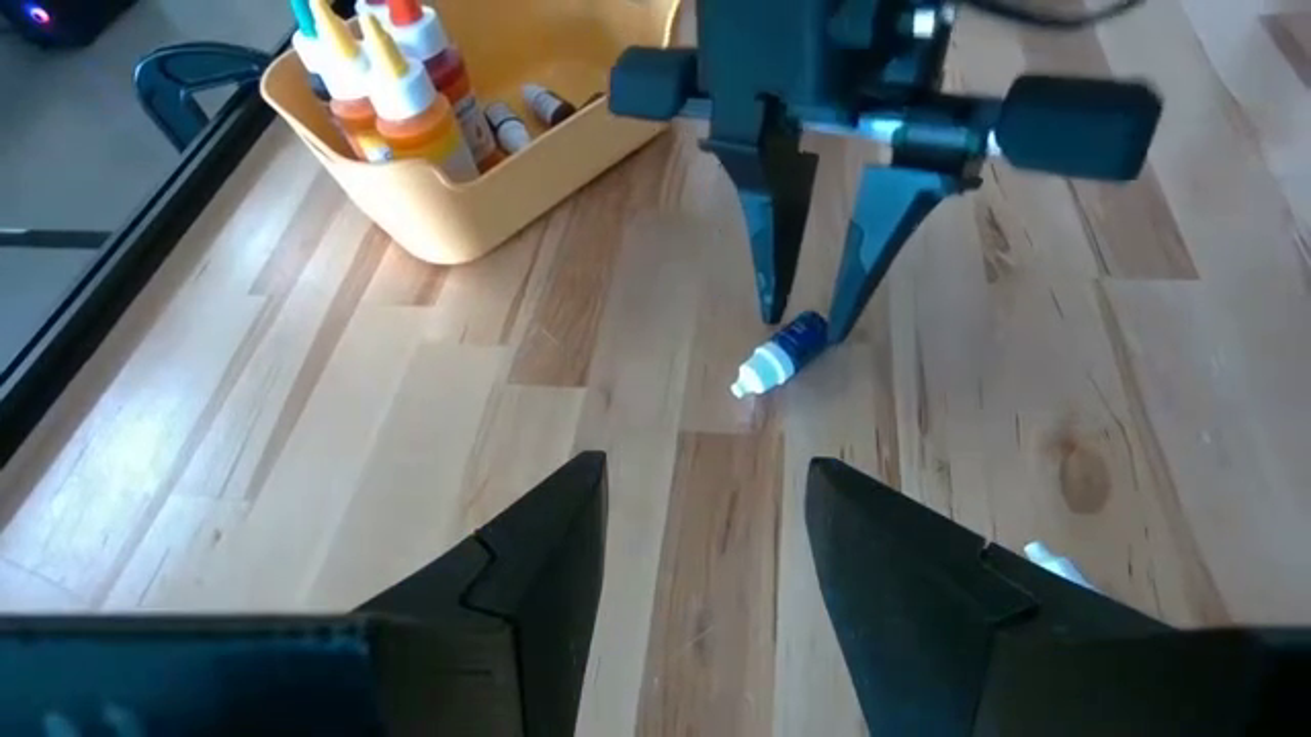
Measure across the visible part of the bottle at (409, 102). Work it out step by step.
Real span ≈ 2.9 cm
Opposite edges: (378, 123), (433, 88)
Span in the image = √((433 - 378)² + (123 - 88)²) = 65 px
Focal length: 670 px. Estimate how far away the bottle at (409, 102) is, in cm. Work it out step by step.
Depth = focal length · real span / span in the image = 670 · 2.9 / 65 = 29.9 cm
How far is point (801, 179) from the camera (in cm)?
27.4
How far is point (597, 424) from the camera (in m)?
0.285
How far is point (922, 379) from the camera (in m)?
0.278
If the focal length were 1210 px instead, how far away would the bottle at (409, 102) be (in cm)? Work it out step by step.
Depth = focal length · real span / span in the image = 1210 · 2.9 / 65 = 54.0 cm
